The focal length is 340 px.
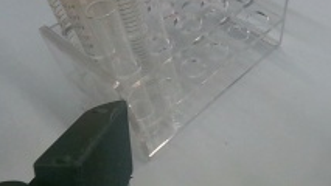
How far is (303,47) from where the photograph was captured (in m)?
0.28

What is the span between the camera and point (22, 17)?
1.190ft

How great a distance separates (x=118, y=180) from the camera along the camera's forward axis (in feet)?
0.29

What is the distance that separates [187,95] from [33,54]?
16.2 centimetres

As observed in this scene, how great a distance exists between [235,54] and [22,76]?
0.588 ft

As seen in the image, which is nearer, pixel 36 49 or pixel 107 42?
pixel 107 42

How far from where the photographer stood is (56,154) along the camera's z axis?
75 millimetres

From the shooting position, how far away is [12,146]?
257mm

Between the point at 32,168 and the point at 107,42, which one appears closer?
the point at 107,42

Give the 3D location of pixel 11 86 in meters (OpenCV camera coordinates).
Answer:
(-0.124, -0.005, 0.300)

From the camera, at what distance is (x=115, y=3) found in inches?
7.25

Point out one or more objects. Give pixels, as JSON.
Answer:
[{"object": "clear rack", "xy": [229, 25]}]

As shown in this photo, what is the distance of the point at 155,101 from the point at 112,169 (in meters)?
0.12

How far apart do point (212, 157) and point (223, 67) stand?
0.08 metres

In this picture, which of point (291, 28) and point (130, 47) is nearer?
point (130, 47)

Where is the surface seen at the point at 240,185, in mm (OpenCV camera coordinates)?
(48, 59, 208)

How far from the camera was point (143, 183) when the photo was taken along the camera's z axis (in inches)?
8.68

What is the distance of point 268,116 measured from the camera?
0.24 m
